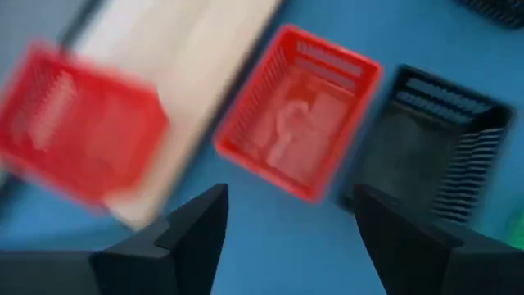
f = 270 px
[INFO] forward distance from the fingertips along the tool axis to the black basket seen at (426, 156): 180 mm
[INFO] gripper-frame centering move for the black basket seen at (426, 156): Right 171 mm, then down 52 mm
